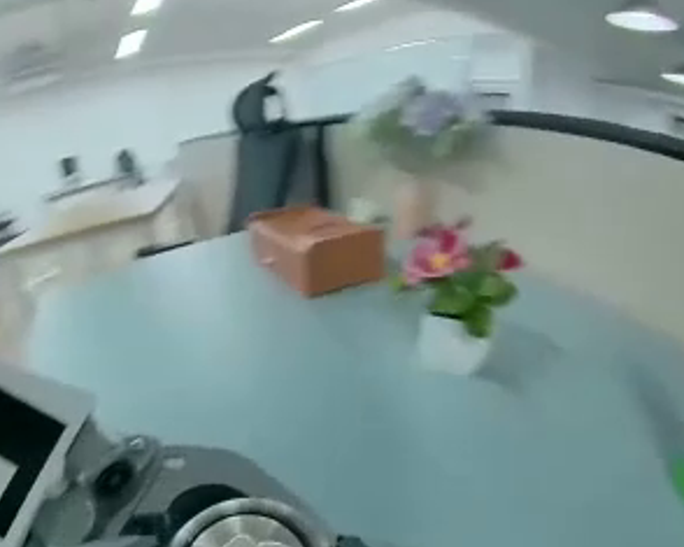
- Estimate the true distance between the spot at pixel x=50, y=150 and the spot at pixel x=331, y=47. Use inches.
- I'd say 183.3 in.
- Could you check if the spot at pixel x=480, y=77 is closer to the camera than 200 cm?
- no
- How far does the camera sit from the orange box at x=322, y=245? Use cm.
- 52.1 cm.
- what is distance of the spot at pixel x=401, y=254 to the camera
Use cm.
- Its depth is about 71.0 cm.
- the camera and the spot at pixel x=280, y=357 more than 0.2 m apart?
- yes
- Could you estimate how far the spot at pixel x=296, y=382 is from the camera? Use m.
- 0.355 m.
